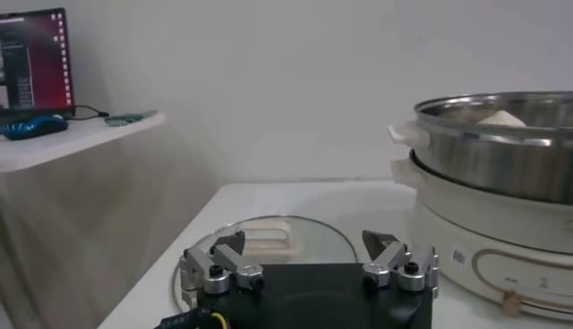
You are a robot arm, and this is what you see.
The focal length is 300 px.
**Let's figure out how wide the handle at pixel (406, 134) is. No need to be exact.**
About 0.05 metres

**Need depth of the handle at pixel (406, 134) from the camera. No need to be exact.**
About 0.38 metres

